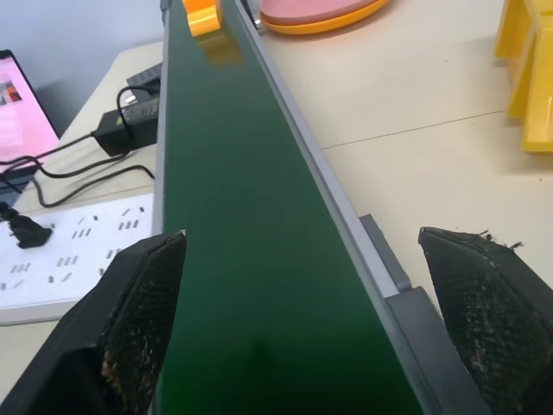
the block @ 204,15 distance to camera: 15 inches.
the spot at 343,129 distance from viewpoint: 12 inches.
